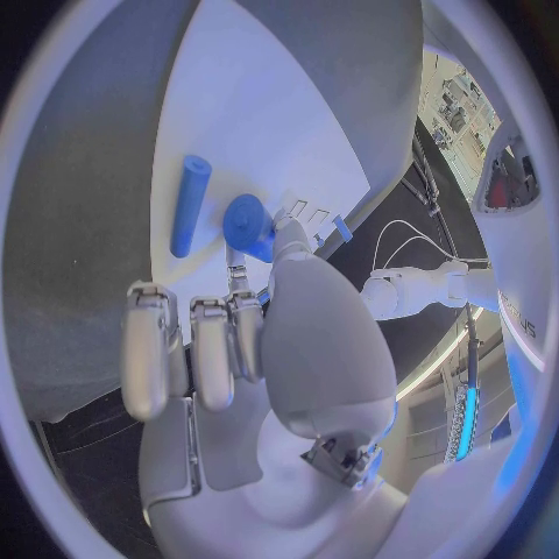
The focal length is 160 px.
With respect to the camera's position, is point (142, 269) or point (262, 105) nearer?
point (262, 105)

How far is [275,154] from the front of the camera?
0.10 metres

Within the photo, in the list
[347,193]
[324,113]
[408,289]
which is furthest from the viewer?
[408,289]

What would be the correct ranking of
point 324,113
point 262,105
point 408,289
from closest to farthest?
point 262,105 < point 324,113 < point 408,289

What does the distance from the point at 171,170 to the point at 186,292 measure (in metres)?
0.12

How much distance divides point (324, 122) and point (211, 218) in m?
0.10

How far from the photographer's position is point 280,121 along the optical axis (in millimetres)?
77

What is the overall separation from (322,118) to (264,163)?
0.171 feet

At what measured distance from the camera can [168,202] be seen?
2.91 inches

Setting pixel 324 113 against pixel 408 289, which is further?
pixel 408 289

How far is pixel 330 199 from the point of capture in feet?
0.67

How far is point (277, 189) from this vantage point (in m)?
0.12

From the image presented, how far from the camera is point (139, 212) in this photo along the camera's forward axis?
2.57 inches

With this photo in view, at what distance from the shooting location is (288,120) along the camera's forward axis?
7.9cm

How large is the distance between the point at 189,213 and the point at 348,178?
20.5 centimetres

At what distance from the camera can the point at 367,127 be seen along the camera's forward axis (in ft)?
0.41

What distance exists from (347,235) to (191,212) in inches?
9.73

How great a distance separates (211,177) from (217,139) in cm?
2.0

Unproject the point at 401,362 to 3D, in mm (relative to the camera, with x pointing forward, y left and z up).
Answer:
(860, -920, -485)

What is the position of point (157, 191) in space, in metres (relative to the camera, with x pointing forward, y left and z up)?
(0.065, 0.061, 0.037)

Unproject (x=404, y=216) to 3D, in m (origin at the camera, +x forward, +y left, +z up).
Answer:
(0.542, -0.586, 0.227)

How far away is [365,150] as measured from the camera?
158 mm
